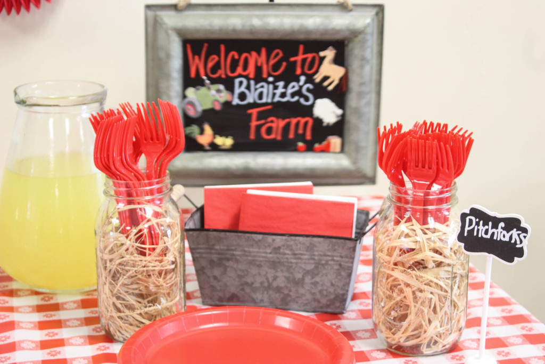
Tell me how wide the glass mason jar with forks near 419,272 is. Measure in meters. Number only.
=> 0.094
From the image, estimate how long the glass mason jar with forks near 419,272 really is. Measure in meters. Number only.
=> 0.165
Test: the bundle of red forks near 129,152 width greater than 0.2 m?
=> nope
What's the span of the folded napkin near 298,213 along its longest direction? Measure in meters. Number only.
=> 0.129
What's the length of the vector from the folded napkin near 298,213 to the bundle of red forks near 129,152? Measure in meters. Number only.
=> 0.207
